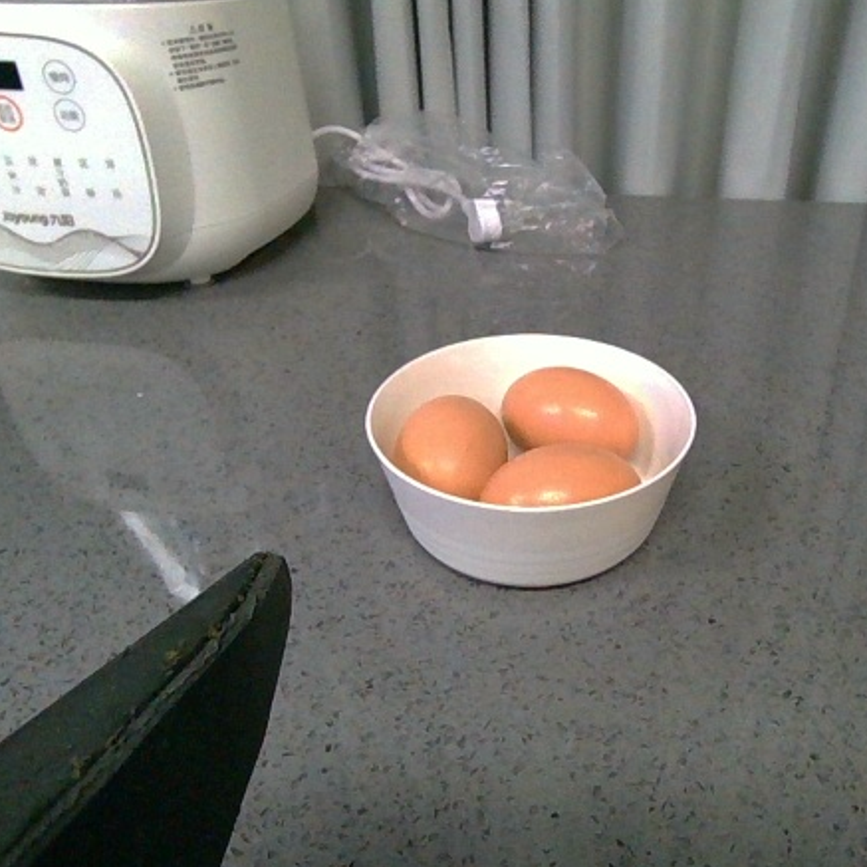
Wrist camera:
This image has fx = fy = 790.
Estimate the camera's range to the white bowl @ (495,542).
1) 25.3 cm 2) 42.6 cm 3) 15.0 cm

1) 25.3 cm

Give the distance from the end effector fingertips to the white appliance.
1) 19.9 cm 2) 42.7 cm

2) 42.7 cm

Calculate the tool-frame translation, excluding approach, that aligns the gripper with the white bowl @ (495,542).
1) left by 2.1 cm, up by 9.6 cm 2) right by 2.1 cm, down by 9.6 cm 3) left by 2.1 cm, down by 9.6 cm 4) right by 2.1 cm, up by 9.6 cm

3) left by 2.1 cm, down by 9.6 cm

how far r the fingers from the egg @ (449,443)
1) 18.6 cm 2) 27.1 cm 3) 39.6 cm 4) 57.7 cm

1) 18.6 cm

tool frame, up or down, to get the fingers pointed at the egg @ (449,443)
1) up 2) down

2) down

